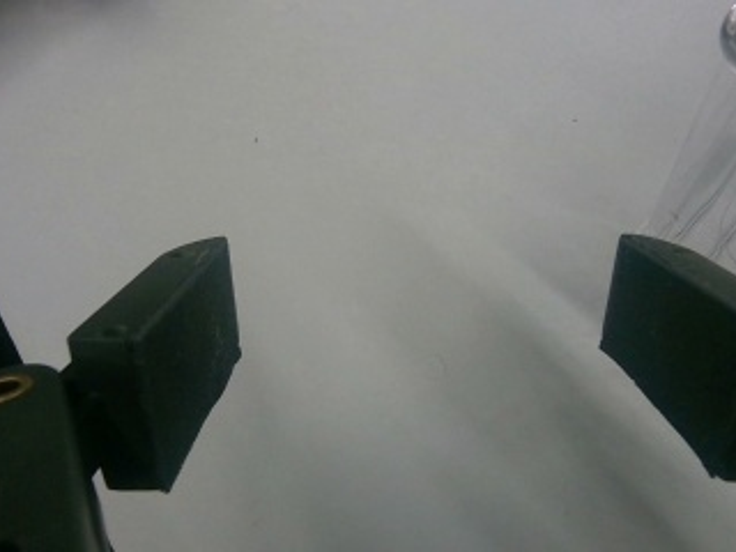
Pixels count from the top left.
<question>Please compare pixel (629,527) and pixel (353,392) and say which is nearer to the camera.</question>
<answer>pixel (629,527)</answer>
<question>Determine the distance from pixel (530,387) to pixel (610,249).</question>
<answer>around 4.4 cm</answer>
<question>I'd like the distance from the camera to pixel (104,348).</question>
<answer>around 6.9 cm</answer>
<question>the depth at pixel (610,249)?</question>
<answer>around 13.4 cm</answer>
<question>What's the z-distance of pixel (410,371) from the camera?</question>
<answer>around 13.7 cm</answer>
